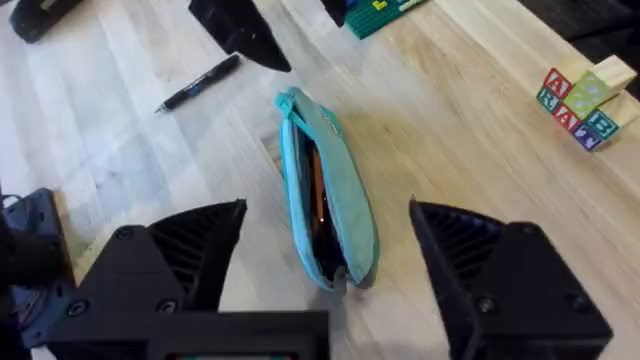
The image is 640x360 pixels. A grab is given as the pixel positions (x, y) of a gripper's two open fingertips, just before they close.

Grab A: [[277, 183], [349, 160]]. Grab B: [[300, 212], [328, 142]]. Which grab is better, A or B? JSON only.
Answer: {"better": "A", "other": "too_narrow"}

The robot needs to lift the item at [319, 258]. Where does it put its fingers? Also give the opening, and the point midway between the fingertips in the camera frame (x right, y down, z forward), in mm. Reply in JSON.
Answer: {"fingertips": [[282, 190], [354, 172]], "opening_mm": 77, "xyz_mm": [-6, 8, 376]}

